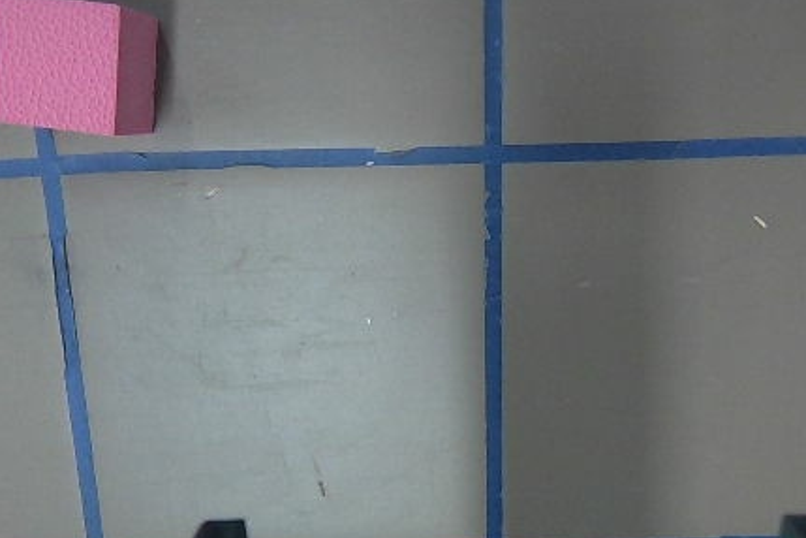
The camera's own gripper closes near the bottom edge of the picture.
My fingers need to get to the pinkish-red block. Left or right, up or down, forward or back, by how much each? Left: 19.4cm, then up: 10.3cm, then forward: 26.9cm
